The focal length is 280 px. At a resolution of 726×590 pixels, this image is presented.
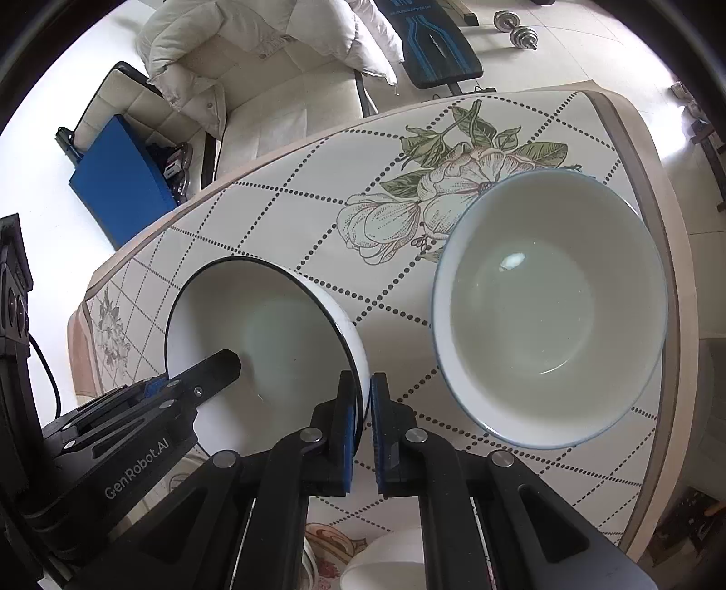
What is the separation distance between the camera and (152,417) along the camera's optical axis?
7.7cm

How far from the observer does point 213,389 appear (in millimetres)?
129

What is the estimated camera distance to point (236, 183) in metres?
0.210

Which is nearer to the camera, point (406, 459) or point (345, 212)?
point (406, 459)

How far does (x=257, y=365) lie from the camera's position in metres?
0.155

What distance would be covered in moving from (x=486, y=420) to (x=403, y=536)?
0.154 m

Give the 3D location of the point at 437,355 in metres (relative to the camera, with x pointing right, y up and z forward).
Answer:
(0.029, -0.018, 0.101)

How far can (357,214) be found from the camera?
176mm

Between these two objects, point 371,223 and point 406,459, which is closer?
point 406,459

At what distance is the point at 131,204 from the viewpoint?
23.43 inches

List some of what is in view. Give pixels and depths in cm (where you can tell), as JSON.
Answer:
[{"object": "blue-rimmed bowl", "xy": [549, 312], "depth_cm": 13.9}, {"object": "white padded jacket", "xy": [254, 41]}, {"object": "small white bowl", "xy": [386, 563]}]

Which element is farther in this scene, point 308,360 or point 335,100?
point 335,100

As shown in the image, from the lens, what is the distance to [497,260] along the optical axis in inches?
5.86

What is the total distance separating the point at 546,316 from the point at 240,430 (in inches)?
7.52

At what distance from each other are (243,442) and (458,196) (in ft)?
0.634

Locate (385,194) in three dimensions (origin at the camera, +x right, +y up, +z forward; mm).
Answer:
(16, 73, 169)

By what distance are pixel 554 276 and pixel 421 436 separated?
0.419ft

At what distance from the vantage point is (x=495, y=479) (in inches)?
2.23
